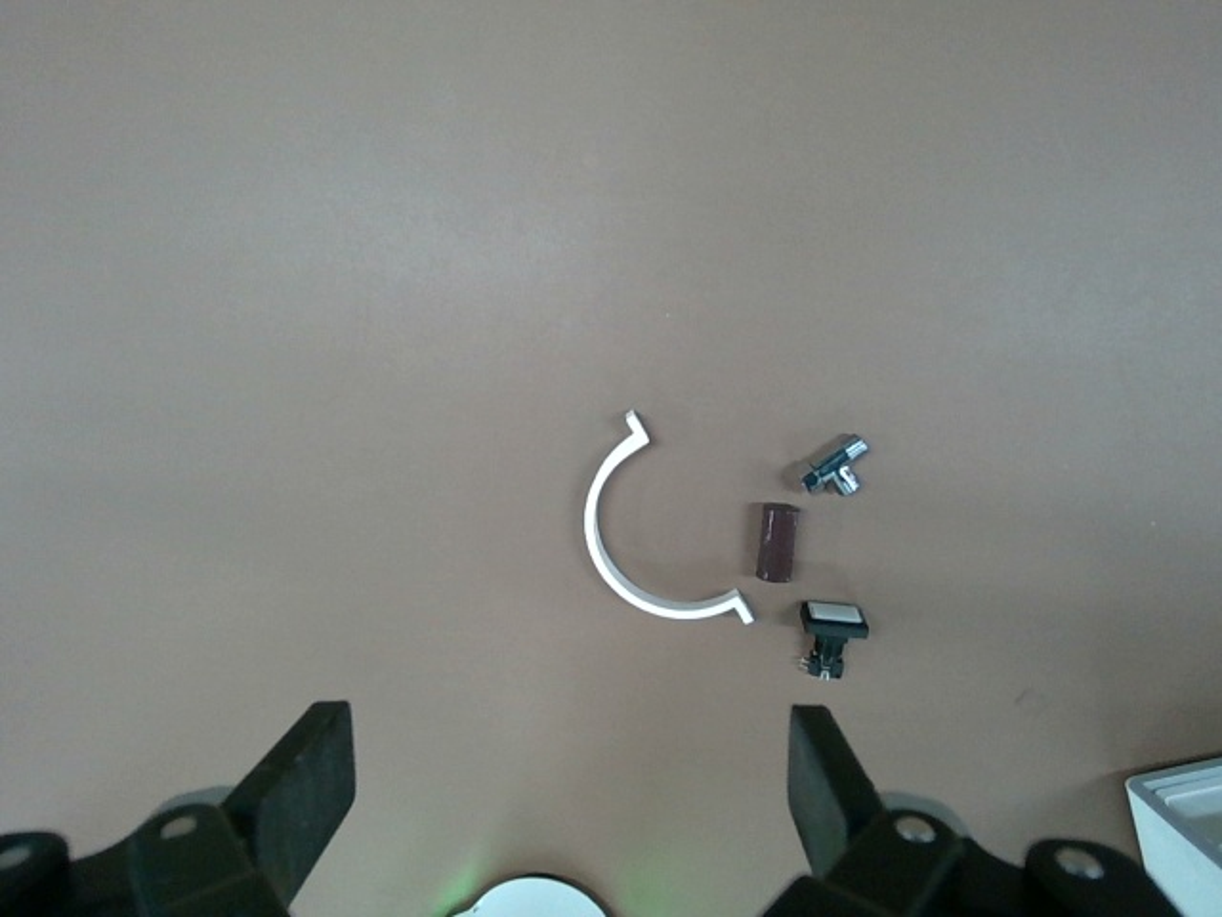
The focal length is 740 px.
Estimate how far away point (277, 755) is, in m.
0.127
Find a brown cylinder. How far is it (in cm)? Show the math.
Position in the image: (778, 520)
Edges: (773, 582), (781, 504)
Apparent size = sqrt((781 - 773)**2 + (582 - 504)**2) = 78 px
Real size ~ 6.4 cm
Distance from the camera = focal length * real size / apparent size = 740 * 6.4 / 78 = 60.7 cm
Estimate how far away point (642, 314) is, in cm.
60.0
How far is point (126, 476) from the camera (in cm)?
66.0
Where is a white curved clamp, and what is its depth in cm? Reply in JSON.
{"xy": [715, 606], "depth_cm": 61.2}
